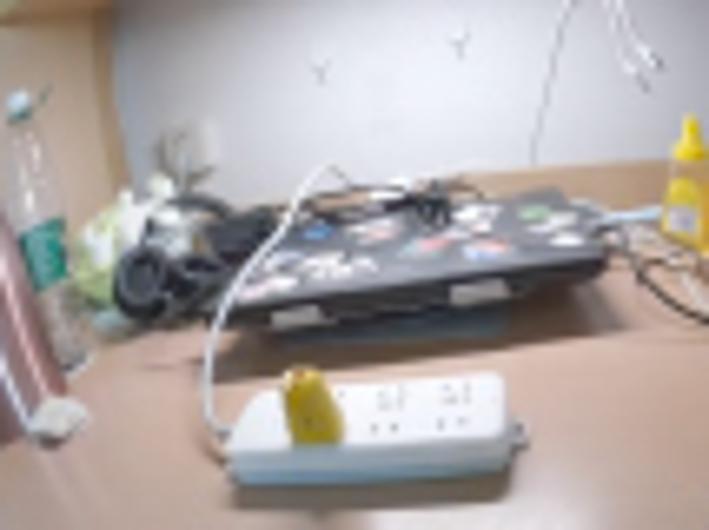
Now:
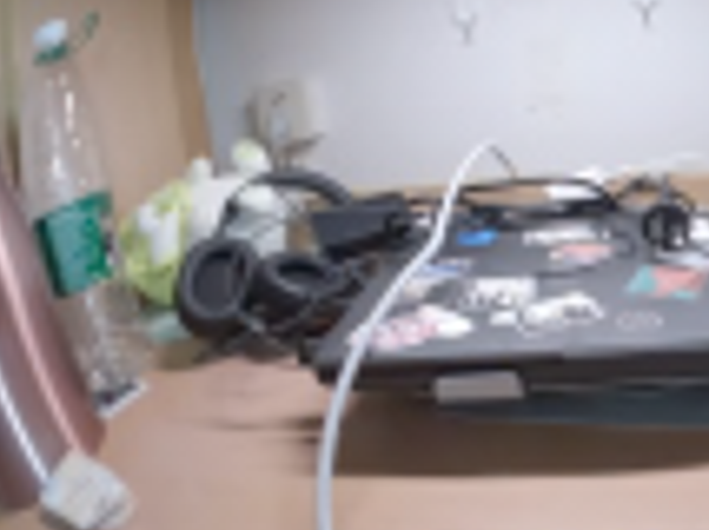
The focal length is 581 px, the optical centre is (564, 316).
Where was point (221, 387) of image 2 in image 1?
[147, 349]
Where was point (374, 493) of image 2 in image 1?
[239, 389]
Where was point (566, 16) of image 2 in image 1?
[396, 56]
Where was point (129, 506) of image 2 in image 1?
[89, 420]
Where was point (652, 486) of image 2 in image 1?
[401, 370]
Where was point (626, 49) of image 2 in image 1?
[444, 78]
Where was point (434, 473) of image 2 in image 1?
[275, 375]
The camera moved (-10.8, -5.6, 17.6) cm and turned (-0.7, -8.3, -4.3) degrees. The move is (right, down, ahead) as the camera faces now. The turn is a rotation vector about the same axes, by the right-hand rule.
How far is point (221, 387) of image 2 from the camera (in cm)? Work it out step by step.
Match in image 1: (147, 349)
Lens distortion: too large to triangulate
Depth ≈ 38.4 cm
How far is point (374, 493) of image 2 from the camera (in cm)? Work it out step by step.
Match in image 1: (239, 389)
Lens distortion: too large to triangulate
Depth ≈ 28.3 cm
